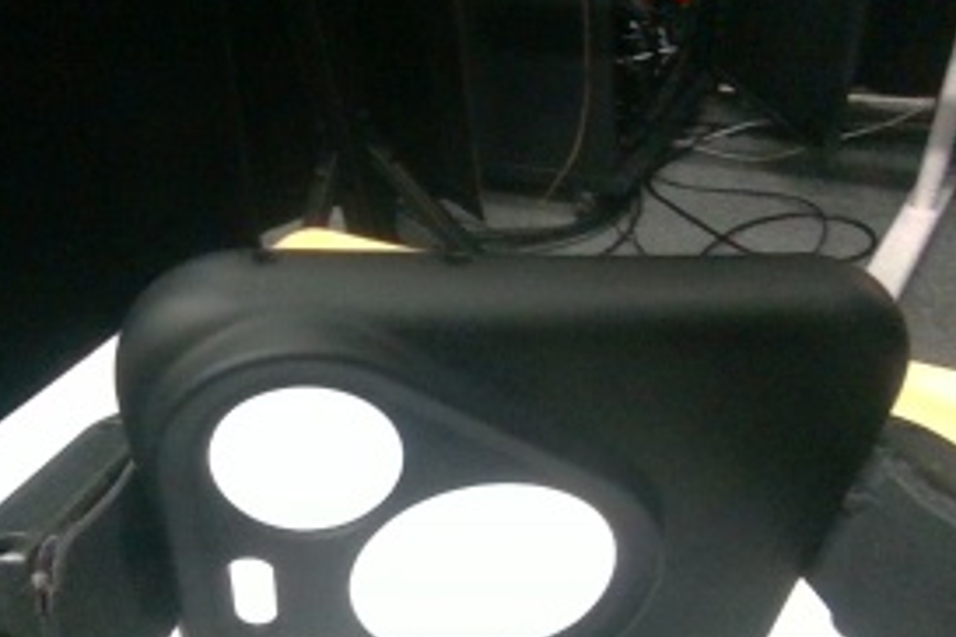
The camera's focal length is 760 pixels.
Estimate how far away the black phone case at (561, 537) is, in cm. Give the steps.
Actual size ≈ 7.1 cm
Opposite edges: (169, 537), (824, 537)
Apparent size = 824 − 169 = 655 px
Distance from the camera = focal length × actual size / apparent size = 760 × 7.1 / 655 = 8.2 cm
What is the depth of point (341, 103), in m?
1.42
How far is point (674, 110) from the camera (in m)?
1.76
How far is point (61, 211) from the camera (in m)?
1.11
